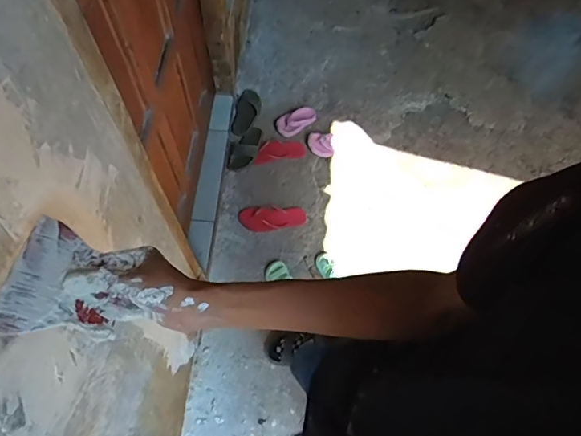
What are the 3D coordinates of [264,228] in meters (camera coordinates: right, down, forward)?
(-0.098, 0.039, 1.667)

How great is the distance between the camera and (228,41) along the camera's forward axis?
65.90 inches

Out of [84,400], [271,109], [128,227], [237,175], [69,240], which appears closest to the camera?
[69,240]

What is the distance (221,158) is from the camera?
1.773 m

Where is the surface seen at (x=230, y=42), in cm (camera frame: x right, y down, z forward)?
(-22.9, -66.8, 170.1)

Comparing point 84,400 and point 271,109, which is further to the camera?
point 271,109

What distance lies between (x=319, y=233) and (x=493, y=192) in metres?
0.770

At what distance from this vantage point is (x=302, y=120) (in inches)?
74.23

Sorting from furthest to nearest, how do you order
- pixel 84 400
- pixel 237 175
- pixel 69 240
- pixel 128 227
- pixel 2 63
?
1. pixel 237 175
2. pixel 128 227
3. pixel 84 400
4. pixel 69 240
5. pixel 2 63

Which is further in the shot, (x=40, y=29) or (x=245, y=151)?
(x=245, y=151)

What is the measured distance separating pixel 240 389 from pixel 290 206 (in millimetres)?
687

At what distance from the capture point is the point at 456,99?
214.4 cm

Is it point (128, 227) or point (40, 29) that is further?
point (128, 227)

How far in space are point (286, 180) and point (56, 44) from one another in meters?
1.315

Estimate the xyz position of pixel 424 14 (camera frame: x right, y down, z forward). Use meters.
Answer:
(0.725, -1.099, 2.455)

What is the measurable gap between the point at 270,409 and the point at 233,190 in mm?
794

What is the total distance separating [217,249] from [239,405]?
1.730ft

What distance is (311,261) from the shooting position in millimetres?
1652

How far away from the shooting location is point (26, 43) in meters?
0.435

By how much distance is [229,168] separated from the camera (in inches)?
69.76

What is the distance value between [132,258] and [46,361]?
195 mm

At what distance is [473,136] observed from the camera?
81.36 inches

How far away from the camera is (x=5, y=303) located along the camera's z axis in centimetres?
39.0
